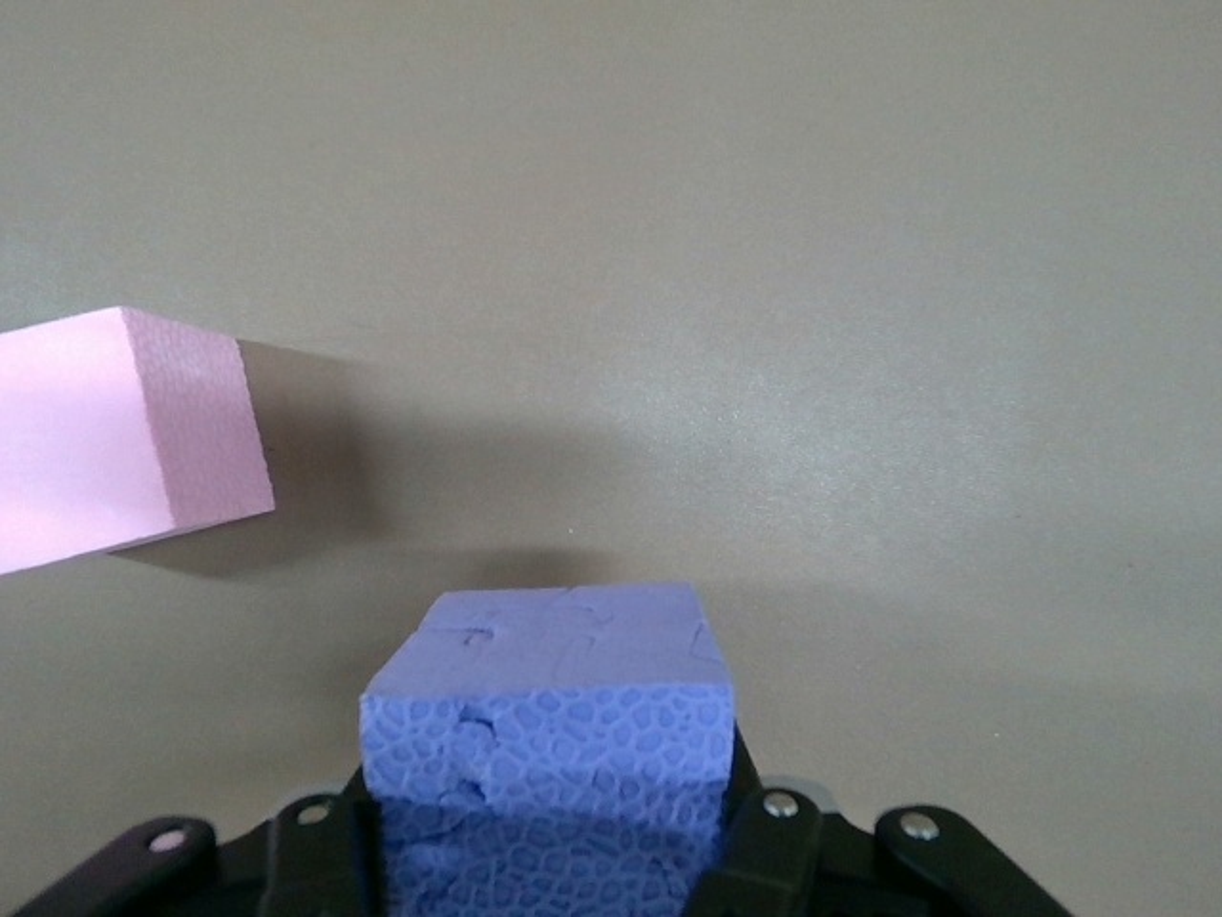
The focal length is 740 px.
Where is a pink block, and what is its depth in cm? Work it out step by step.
Position in the image: (128, 434)
Endpoints: (86, 313), (138, 541)
Size in the image = sqrt((138 - 86)^2 + (541 - 313)^2) = 234 px
True size ≈ 5.9 cm
Distance = focal length * true size / size in the image = 740 * 5.9 / 234 = 18.7 cm
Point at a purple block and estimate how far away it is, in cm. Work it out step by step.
Position in the image: (548, 726)
Endpoints: (363, 749), (730, 749)
Size in the image = 730 - 363 = 367 px
True size ≈ 5.9 cm
Distance = focal length * true size / size in the image = 740 * 5.9 / 367 = 11.9 cm
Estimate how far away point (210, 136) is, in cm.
24.4
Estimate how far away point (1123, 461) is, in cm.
24.5
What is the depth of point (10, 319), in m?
0.244
